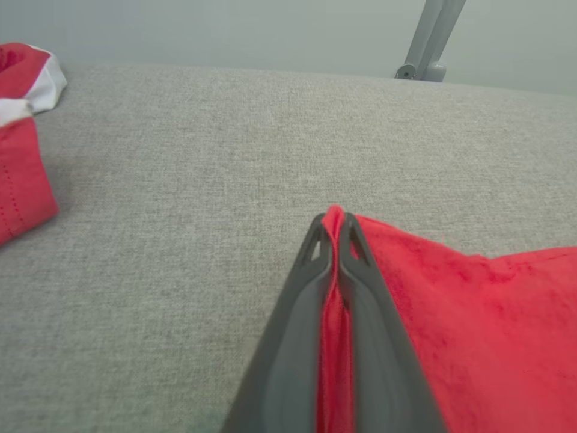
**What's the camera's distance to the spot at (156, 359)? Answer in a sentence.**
The distance between the lens and the spot at (156, 359) is 107 mm.

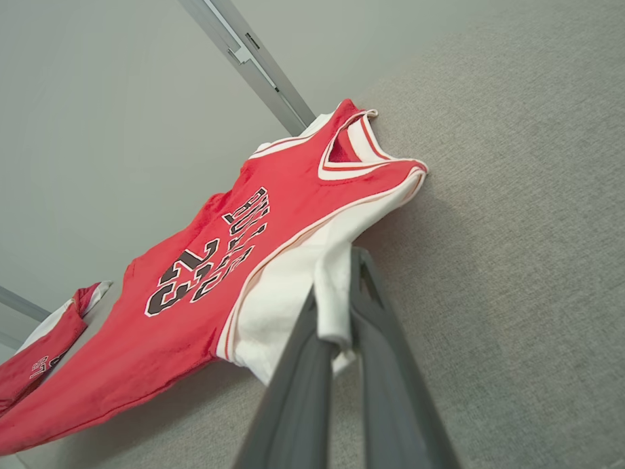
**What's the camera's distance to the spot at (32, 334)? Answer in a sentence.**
The distance between the lens and the spot at (32, 334) is 521 mm.

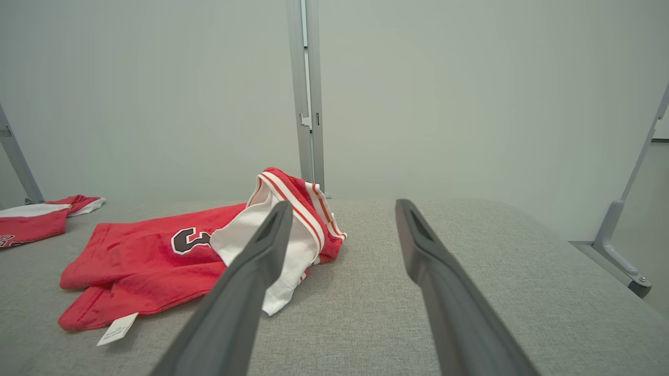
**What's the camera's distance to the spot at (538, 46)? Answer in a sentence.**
The distance between the lens and the spot at (538, 46) is 599 mm.

